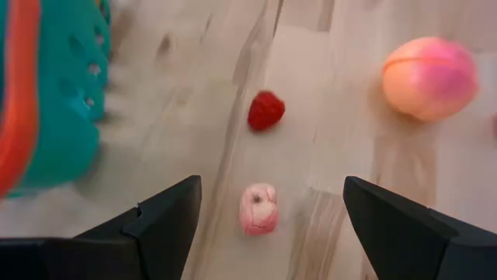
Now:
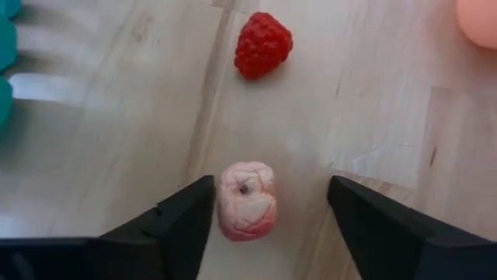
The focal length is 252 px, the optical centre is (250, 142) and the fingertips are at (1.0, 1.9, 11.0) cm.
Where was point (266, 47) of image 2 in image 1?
[269, 111]
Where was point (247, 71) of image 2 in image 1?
[256, 127]
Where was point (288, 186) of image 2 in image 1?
[282, 202]
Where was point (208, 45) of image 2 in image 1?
[229, 109]
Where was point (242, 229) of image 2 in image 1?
[257, 225]
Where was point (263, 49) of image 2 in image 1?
[267, 113]
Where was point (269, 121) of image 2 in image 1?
[271, 159]
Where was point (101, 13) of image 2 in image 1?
[157, 87]
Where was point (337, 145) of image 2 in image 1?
[315, 175]
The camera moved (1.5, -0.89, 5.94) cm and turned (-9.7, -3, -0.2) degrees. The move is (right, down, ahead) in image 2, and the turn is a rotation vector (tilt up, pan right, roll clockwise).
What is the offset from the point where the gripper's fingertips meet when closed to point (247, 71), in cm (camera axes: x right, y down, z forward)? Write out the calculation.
Same point in image 1: (256, 127)
Lens distortion: small
Without the rotation = (256, 127) rotated by (9.7, 3, 0.2) degrees = (270, 83)
Disparity in x = 270 − 247 = 23 px
Pixels from centre = 270 − 250 = 20 px
Depth = (focal length × move right − pixels from centre × move ahead) / disparity = (252 × 1.5 − 20 × 5.94) / 23 = (378 − 118.8) / 23 = 259.2 / 23 = 11.3 cm
Right of the camera = (x − centre x) × depth / focal length = (247 − 250) × 11.3 / 252 = -0.1 cm
Down from the camera = (y − centre y) × depth / focal length = (71 − 142) × 11.3 / 252 = -3.2 cm
Offset = (right, down, depth) − fingertips = (-0.1, -3.2, 11.3) − (1.0, 1.9, 11.0) = (-1.1, -5.1, 0.3) cm
Between the fingers? no
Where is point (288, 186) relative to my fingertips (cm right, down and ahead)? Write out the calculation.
Same point in image 1: (282, 202)
Lens distortion: small
Without the rotation = (282, 202) rotated by (9.7, 3, 0.2) degrees = (294, 159)
Disparity in y = 159 − 186 = -27 px
Pixels from centre = 159 − 142 = 17 px
Depth = (focal length × move down − pixels from centre × move ahead) / disparity = (252 × (-0.89) − 17 × 5.94) / (-27) = (-224.28 − 100.98) / (-27) = -325.26 / (-27) = 12.0 cm
Right of the camera = (x − centre x) × depth / focal length = (288 − 250) × 12.0 / 252 = 1.8 cm
Down from the camera = (y − centre y) × depth / focal length = (186 − 142) × 12.0 / 252 = 2.1 cm
Offset = (right, down, depth) − fingertips = (1.8, 2.1, 12.0) − (1.0, 1.9, 11.0) = (0.8, 0.2, 1.0) cm
Between the fingers? maybe
